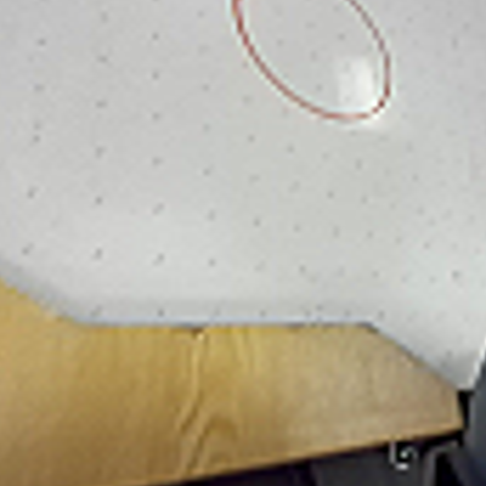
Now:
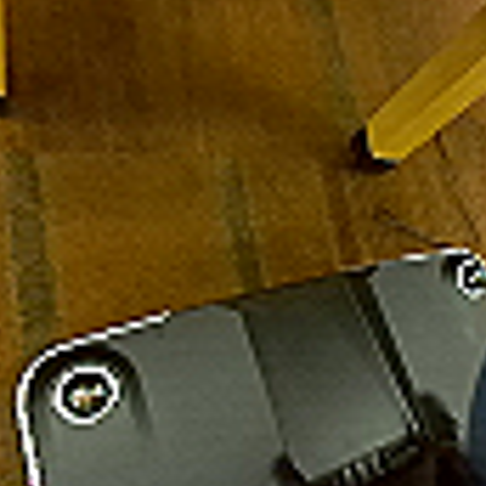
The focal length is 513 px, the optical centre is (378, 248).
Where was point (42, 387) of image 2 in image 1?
out of view
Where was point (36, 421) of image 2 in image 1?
out of view
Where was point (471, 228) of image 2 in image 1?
hidden
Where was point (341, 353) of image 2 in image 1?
out of view
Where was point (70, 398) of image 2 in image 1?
out of view
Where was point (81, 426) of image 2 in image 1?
out of view
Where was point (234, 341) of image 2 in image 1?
out of view
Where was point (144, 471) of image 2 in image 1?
out of view
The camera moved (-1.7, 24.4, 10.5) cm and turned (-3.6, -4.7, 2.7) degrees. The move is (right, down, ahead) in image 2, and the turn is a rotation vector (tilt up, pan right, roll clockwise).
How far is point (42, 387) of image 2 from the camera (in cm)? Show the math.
Match in image 1: out of view, so can't triangulate
Depth ~ 48.3 cm
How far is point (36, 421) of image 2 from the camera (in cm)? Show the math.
Match in image 1: out of view, so can't triangulate
Depth ~ 47.2 cm
